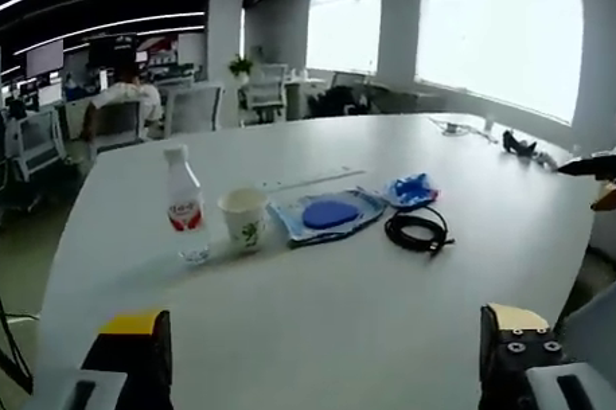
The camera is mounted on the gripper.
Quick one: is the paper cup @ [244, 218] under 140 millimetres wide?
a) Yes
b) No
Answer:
a)
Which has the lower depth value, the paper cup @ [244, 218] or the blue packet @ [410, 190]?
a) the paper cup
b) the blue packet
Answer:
a)
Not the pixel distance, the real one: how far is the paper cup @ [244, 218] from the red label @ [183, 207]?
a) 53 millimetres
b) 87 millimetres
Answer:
b)
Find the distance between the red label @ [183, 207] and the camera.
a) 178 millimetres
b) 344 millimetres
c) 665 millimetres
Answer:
b)
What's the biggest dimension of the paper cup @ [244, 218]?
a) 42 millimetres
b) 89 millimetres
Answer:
b)
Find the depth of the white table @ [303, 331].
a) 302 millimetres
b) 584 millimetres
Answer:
a)
